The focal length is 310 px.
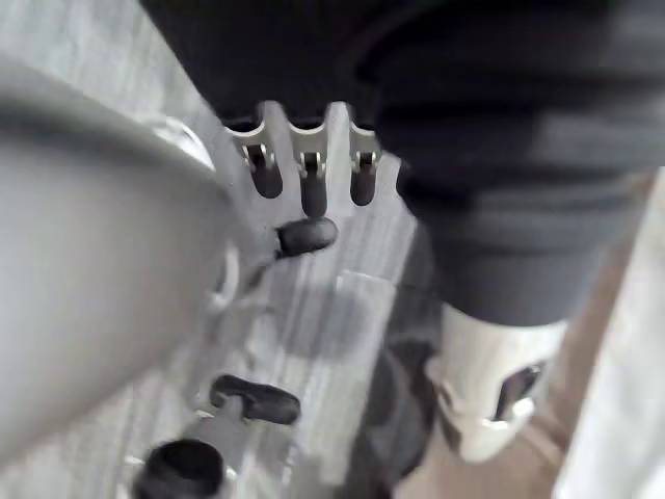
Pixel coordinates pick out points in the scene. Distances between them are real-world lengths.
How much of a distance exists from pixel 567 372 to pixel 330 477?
0.54 metres

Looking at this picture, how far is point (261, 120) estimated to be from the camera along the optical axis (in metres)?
0.11

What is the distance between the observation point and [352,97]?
0.238 ft

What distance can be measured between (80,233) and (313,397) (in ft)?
2.00

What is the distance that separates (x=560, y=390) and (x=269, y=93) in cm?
40.2

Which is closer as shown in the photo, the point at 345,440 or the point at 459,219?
the point at 459,219

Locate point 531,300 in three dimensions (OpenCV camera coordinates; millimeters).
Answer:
(39, 8, 64)

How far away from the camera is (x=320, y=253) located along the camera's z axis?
0.64 metres

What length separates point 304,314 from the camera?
2.108ft

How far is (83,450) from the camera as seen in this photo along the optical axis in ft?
2.10

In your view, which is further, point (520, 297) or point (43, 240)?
point (43, 240)

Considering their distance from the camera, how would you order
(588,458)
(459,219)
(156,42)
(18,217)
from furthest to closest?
(156,42), (588,458), (18,217), (459,219)

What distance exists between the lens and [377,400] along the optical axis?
2.163 feet

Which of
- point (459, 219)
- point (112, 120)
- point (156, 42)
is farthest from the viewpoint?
point (156, 42)

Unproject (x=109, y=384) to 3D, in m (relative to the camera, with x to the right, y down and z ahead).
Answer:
(-0.119, 0.063, 0.162)

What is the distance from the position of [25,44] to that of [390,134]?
872mm

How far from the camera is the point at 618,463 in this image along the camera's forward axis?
0.840 ft

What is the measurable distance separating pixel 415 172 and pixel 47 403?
169 millimetres

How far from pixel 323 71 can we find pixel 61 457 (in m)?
0.92

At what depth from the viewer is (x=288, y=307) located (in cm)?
64.0

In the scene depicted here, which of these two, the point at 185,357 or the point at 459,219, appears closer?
the point at 459,219

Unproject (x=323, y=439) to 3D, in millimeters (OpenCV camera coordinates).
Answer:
(-36, 373, 658)

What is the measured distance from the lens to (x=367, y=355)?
2.145 feet
